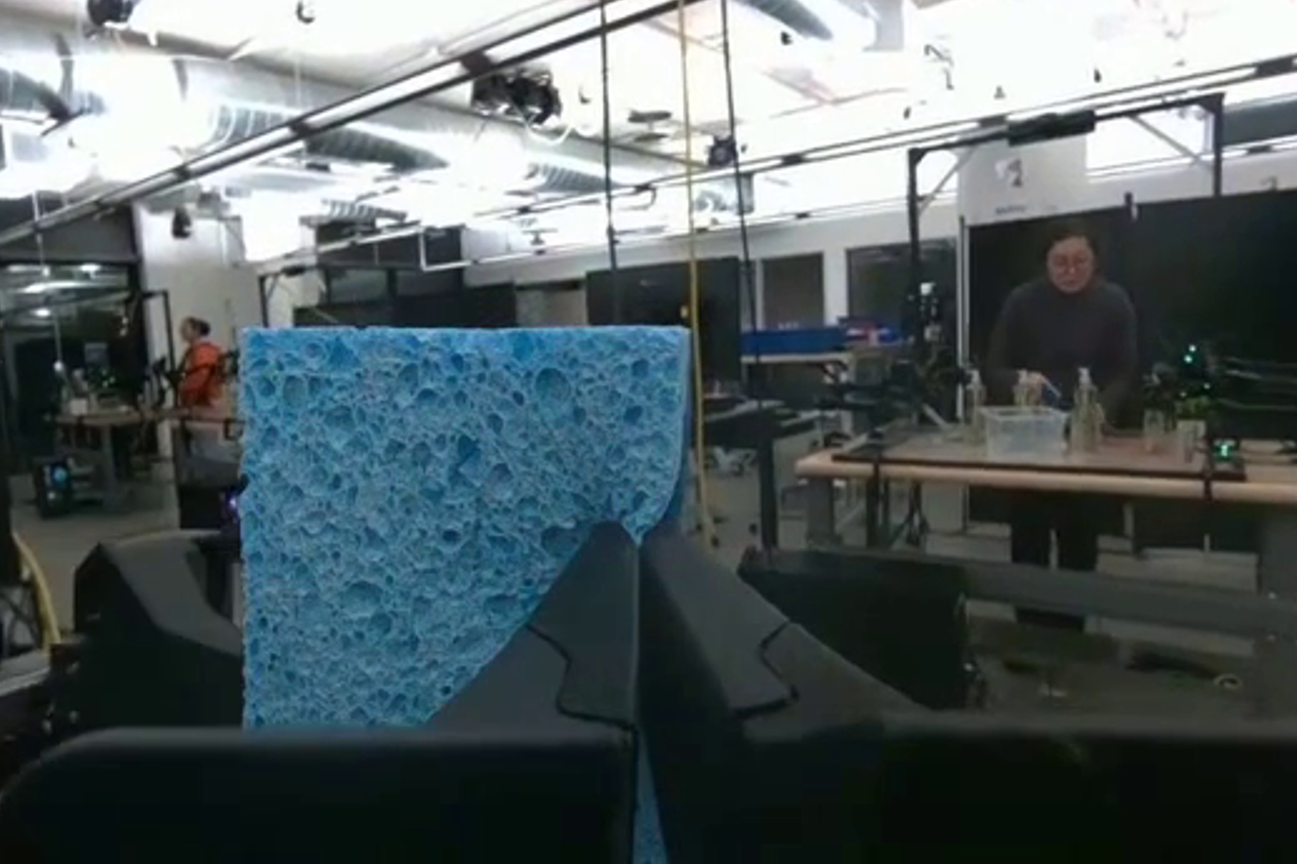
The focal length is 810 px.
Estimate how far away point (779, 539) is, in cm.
296.5
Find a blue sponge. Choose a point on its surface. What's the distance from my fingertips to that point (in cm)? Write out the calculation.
Where the fingertips would meet: pixel (632, 556), depth ≈ 10.9 cm
Blue sponge: pixel (446, 447), depth ≈ 11.0 cm
Forward = object depth - fingertip depth = 11.0 - 10.9 = 0.1 cm
Right of the fingertips ≈ -2.5 cm
Down from the fingertips ≈ -1.5 cm
Straight-line distance = sqrt(forward^2 + right^2 + down^2) = sqrt(0.1^2 + (-2.5)^2 + (-1.5)^2) = 2.9 cm
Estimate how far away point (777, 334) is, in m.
4.84
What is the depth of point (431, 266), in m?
5.25
